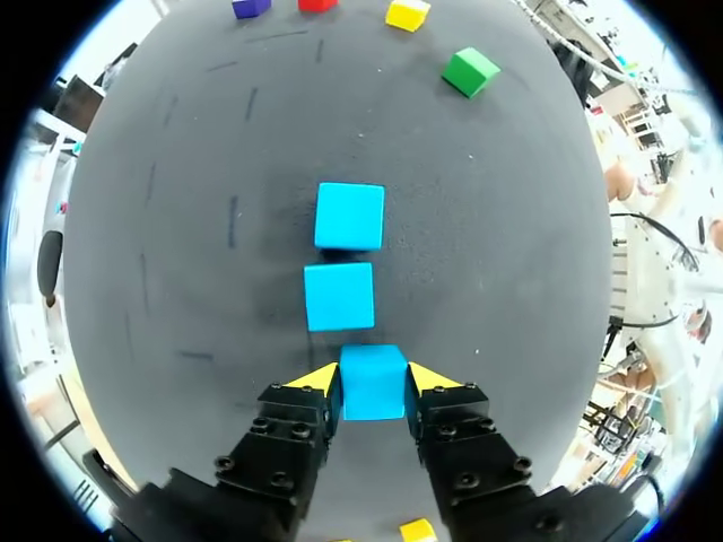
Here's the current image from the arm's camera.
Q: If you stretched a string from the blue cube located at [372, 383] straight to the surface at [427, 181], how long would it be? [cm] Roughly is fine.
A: 12
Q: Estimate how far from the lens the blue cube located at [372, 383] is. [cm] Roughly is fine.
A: 10
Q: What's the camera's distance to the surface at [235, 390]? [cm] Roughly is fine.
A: 13
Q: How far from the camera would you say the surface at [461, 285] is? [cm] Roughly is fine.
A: 14
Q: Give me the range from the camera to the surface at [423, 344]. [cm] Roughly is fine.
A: 14
